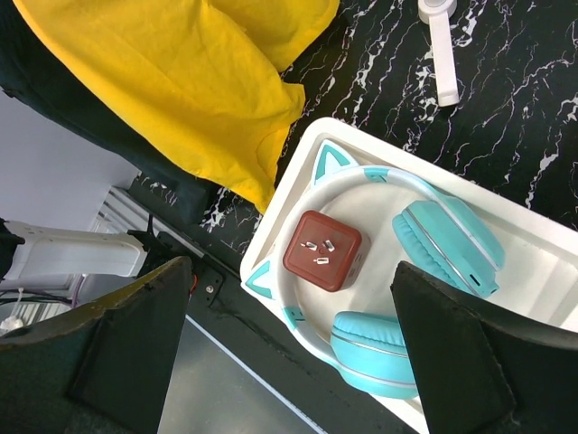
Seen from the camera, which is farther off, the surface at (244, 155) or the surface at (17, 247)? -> The surface at (244, 155)
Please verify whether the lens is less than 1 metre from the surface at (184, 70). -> Yes
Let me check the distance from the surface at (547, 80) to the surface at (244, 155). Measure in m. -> Roughly 0.475 metres
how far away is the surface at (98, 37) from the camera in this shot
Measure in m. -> Roughly 0.399 metres
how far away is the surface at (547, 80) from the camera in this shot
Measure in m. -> Roughly 0.510 metres
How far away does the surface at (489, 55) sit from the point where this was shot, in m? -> Roughly 0.547 metres
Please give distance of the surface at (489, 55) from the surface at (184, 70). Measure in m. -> Roughly 0.465 metres
